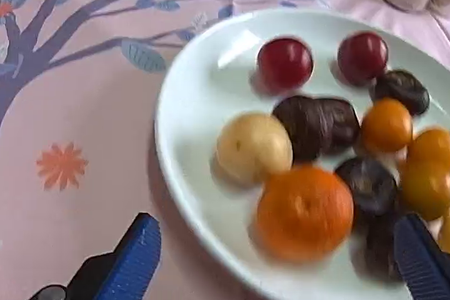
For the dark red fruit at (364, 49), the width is 4 cm.
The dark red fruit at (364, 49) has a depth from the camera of 28 cm.
